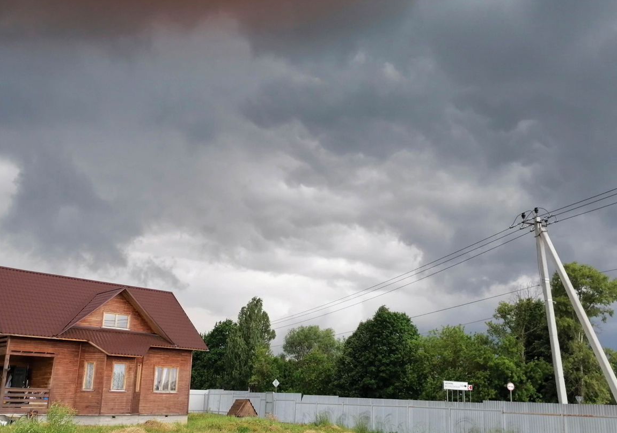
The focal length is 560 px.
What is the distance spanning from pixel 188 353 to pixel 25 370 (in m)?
9.48

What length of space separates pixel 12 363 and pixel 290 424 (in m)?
17.0

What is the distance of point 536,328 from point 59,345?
36575mm

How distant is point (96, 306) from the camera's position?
32754 millimetres

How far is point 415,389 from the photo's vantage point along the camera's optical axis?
46.6m

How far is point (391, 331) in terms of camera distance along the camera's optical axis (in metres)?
50.1

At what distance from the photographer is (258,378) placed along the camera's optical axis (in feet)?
202

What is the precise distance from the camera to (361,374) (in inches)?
1964

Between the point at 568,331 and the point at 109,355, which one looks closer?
the point at 109,355

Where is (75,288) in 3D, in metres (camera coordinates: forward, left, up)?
(35.65, 14.86, -4.57)

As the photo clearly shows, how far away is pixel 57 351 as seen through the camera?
1204 inches

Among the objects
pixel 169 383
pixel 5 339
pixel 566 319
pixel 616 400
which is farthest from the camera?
pixel 566 319

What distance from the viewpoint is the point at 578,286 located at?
165 ft

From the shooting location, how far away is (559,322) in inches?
1906

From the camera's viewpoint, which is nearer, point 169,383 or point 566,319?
point 169,383

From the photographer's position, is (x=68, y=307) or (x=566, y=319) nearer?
(x=68, y=307)

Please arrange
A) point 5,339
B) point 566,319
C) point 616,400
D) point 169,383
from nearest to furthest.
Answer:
point 616,400
point 5,339
point 169,383
point 566,319

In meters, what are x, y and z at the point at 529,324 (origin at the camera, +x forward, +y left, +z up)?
(48.44, -18.86, -9.25)

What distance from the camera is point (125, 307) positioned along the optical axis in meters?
34.6

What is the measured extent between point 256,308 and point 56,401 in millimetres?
43289

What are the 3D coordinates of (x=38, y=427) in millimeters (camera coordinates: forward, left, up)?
(14782, 7139, -5590)

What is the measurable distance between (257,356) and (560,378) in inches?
1722

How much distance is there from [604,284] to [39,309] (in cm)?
4467
